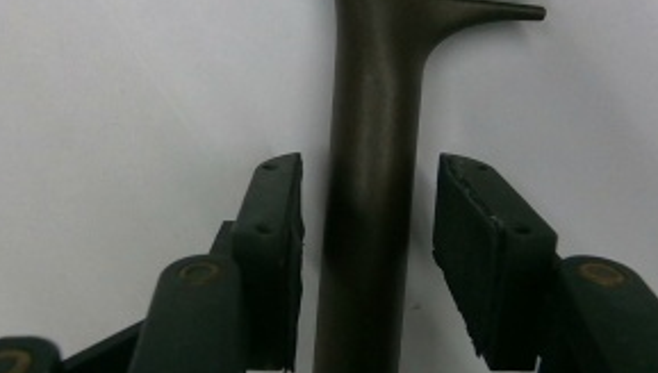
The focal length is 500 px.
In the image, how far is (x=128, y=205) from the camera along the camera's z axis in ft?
0.386

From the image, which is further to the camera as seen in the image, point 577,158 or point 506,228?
point 577,158

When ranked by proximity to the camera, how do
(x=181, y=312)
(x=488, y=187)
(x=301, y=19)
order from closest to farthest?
1. (x=181, y=312)
2. (x=488, y=187)
3. (x=301, y=19)

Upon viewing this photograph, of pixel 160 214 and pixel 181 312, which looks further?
pixel 160 214

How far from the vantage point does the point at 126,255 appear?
0.391 ft

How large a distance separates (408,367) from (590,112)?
2.92 inches

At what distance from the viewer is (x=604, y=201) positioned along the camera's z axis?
11.7 cm

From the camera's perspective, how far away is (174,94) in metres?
0.114

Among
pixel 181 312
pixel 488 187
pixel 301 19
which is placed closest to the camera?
pixel 181 312

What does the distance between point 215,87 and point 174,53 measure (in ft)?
0.040

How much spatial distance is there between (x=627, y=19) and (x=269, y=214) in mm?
95

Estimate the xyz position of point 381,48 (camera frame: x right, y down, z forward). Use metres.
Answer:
(0.009, -0.024, 0.085)

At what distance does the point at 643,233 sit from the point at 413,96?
0.072 metres

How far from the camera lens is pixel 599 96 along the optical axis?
0.372ft

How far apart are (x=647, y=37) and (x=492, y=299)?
80 mm

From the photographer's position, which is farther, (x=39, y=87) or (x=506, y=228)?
(x=39, y=87)

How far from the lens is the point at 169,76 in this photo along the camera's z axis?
0.114m

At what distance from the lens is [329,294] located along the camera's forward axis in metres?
0.091

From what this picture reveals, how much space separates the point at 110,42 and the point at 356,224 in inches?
2.86

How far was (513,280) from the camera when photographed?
71 millimetres

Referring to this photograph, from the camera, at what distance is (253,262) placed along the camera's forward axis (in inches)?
2.76

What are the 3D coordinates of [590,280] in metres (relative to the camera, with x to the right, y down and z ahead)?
(0.035, 0.013, 0.066)

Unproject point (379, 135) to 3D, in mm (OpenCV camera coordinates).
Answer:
(9, -9, 86)
